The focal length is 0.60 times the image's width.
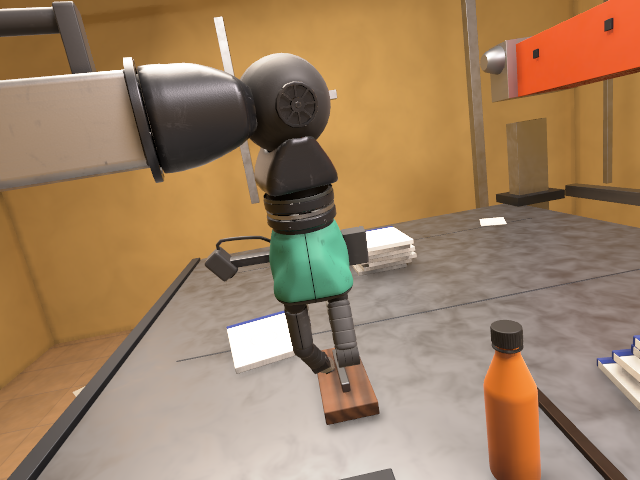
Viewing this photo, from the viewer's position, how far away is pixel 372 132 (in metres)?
2.881

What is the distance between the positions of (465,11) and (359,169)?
117.7 cm

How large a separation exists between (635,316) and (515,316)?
0.197 meters

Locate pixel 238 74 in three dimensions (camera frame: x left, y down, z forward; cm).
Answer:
(56.7, -115.2, 270.3)

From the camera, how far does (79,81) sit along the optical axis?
230 mm

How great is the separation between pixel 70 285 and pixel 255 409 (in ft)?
9.394

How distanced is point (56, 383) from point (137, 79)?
274.9 centimetres

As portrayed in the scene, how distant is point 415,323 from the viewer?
820mm

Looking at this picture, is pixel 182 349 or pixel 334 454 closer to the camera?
pixel 334 454

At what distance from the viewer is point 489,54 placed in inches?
61.58

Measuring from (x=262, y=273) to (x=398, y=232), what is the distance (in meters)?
0.492

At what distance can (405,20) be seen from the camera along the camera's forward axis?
2741 mm

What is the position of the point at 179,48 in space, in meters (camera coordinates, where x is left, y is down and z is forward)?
(0.952, -1.297, 2.631)

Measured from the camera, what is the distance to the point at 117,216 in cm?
282.0

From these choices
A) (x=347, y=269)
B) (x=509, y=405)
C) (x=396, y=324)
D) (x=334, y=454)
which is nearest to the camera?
(x=347, y=269)

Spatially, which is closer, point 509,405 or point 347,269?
point 347,269

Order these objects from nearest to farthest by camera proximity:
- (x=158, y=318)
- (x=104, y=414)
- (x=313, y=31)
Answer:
(x=104, y=414), (x=158, y=318), (x=313, y=31)

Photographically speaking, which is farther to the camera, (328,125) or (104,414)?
(328,125)

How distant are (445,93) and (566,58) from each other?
1.659 metres

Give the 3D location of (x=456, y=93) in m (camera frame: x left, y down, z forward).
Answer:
(-1.014, -1.088, 2.884)

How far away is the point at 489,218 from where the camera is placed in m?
1.576

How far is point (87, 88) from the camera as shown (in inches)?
9.14

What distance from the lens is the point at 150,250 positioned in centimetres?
289.6
